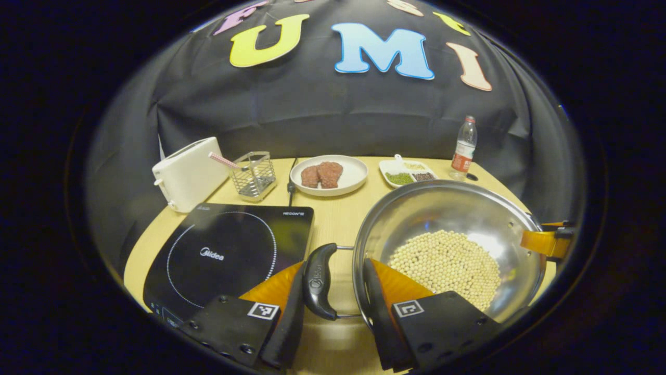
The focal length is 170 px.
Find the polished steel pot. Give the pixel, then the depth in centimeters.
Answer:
[447,208], 21.6 centimeters

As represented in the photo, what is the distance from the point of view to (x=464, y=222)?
20.7cm

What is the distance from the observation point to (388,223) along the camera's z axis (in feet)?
0.635

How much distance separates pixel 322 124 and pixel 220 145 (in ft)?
1.538

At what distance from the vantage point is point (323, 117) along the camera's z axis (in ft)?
1.775

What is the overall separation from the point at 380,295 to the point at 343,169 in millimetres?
467

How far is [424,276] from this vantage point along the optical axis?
156 mm

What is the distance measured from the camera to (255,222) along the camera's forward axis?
261 millimetres

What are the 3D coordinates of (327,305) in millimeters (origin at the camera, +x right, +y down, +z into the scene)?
(-4, 88, 87)

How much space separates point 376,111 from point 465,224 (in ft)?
1.626

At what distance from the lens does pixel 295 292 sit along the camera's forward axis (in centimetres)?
8.6

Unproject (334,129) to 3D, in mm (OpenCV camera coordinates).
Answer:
(8, -252, 567)

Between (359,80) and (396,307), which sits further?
(359,80)

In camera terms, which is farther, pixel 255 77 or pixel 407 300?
pixel 255 77

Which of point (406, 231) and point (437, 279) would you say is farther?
point (406, 231)

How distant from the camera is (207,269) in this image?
162mm

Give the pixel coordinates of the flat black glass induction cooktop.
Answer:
[229,250]

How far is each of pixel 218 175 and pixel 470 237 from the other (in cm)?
69.2

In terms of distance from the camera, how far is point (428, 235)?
215 millimetres
